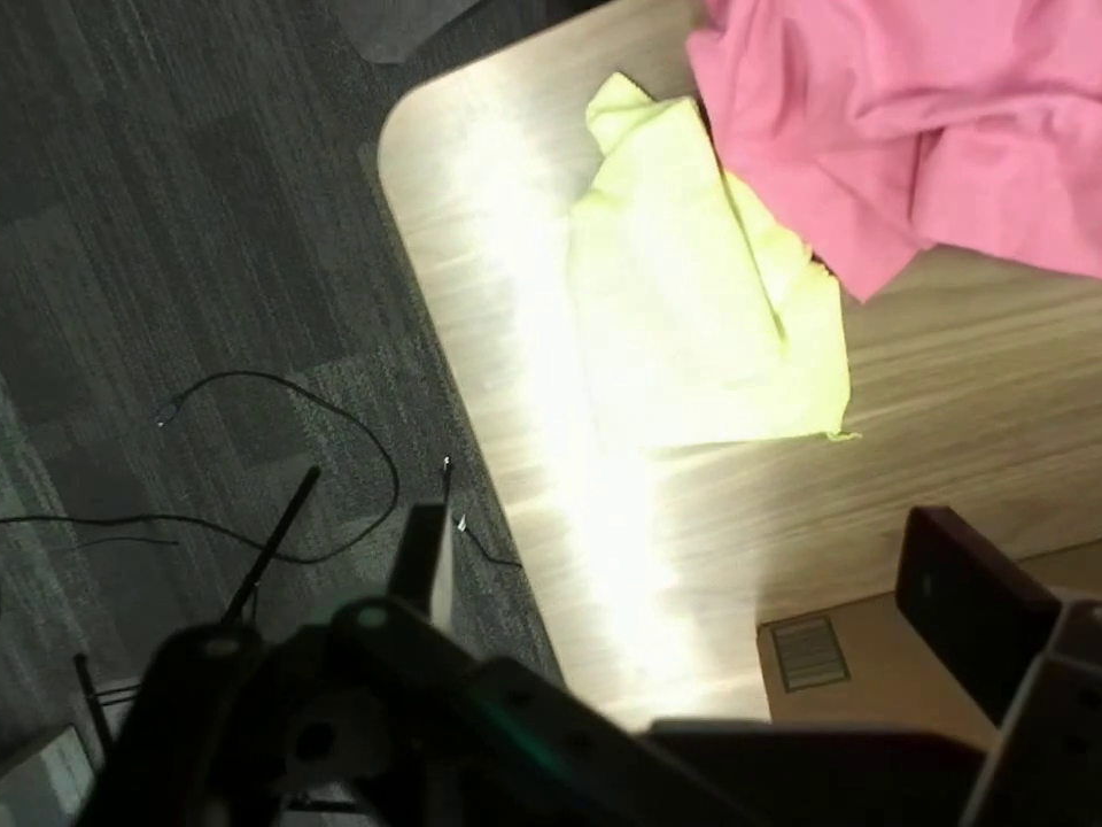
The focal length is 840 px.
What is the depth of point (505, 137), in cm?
51.7
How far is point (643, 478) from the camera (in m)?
0.558
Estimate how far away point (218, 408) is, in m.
1.410
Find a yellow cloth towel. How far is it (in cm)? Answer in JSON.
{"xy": [707, 311], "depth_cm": 48.0}
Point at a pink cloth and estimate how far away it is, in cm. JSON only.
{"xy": [922, 118], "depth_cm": 43.6}
